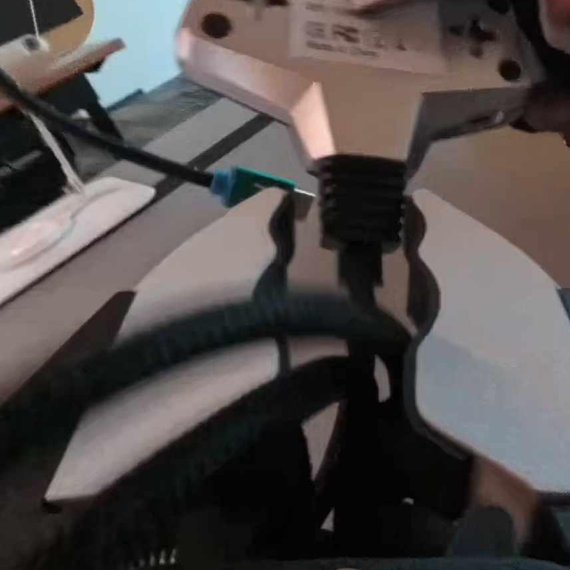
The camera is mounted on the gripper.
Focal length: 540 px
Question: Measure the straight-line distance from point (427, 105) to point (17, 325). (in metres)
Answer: 0.388 m

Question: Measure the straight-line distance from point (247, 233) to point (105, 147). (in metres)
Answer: 0.126 m

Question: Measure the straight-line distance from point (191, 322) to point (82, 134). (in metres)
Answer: 0.144 m

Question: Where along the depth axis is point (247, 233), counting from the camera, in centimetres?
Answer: 11.0 cm

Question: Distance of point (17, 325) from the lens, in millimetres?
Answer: 437 mm

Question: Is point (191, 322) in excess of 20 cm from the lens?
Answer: no

